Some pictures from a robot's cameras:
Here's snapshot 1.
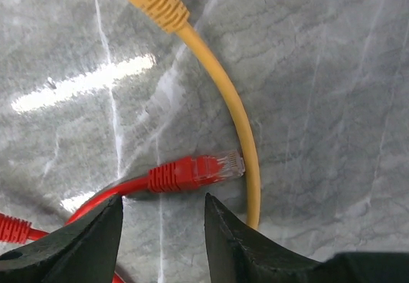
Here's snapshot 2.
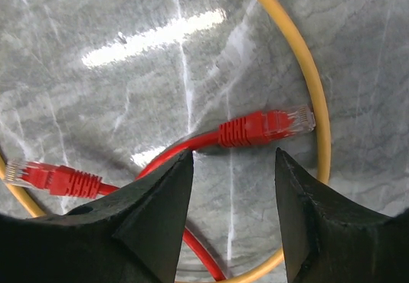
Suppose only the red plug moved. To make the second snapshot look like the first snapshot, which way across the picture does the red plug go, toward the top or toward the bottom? toward the bottom
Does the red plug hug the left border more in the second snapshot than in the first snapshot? no
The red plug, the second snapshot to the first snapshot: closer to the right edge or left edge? left edge
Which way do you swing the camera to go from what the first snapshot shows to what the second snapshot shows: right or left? left
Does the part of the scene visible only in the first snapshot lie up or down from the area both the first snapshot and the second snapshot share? up
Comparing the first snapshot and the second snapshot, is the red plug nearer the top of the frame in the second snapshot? yes
